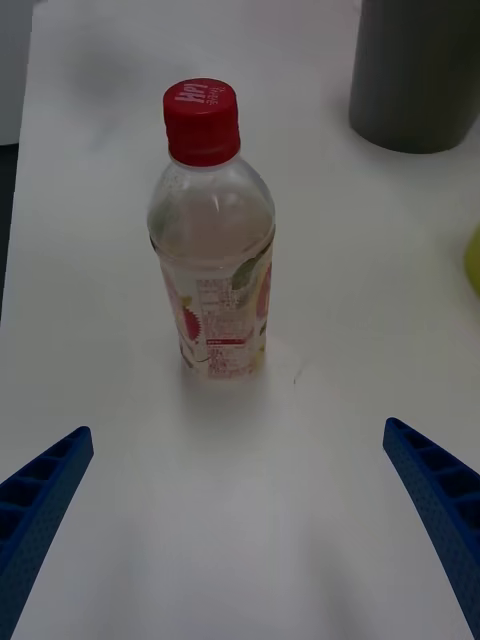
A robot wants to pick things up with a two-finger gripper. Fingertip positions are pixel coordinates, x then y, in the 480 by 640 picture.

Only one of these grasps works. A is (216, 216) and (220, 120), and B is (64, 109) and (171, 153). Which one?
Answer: A

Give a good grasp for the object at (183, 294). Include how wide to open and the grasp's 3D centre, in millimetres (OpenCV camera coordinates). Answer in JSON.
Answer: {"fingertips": [[118, 166], [294, 173]], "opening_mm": 79, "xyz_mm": [-13, -68, 174]}

